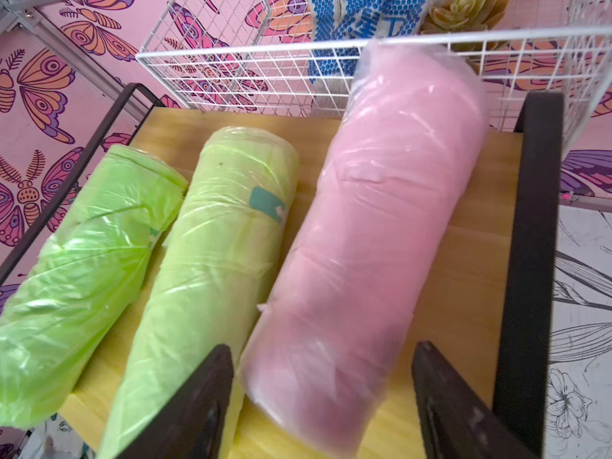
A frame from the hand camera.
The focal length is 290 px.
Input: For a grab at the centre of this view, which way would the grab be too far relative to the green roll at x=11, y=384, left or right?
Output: right
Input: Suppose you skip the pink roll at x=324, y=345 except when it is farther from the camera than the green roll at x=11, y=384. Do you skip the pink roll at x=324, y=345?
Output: yes
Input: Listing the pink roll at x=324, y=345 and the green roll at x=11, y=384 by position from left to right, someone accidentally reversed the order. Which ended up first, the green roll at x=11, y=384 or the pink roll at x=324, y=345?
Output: the pink roll
